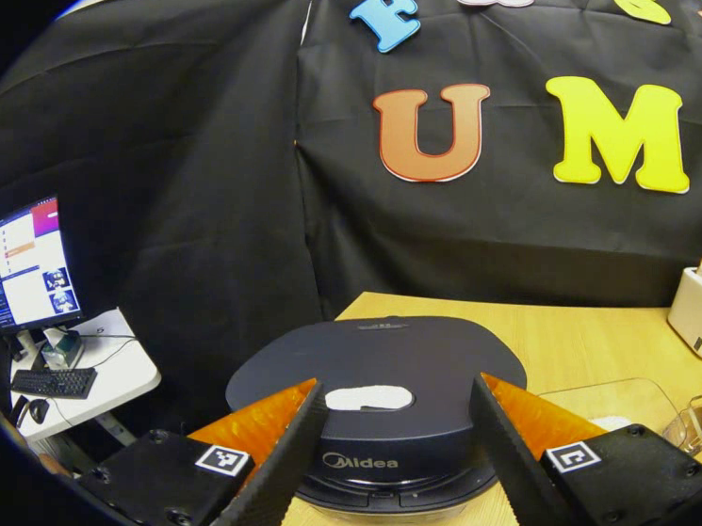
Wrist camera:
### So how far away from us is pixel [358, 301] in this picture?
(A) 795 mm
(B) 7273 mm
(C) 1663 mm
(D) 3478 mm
(A) 795 mm

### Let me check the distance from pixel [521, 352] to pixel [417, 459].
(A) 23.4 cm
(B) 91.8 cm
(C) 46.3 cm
(C) 46.3 cm

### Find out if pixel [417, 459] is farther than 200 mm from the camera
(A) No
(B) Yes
(A) No

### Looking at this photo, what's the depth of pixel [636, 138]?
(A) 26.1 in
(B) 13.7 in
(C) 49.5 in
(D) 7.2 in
(B) 13.7 in

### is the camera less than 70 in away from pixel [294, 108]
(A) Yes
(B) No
(A) Yes

